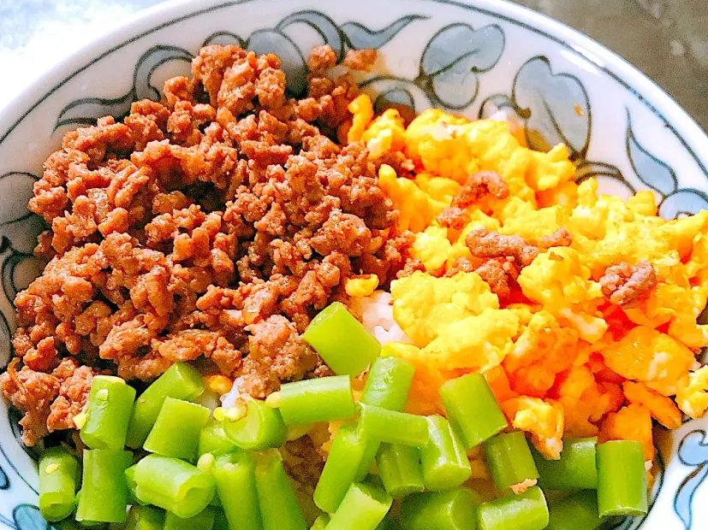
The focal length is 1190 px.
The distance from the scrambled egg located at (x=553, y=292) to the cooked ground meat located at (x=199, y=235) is 0.075 meters.
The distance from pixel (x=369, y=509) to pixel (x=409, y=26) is 0.115 meters.
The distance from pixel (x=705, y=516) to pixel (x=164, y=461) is 0.101 meters.
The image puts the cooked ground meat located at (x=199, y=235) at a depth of 0.250 meters.
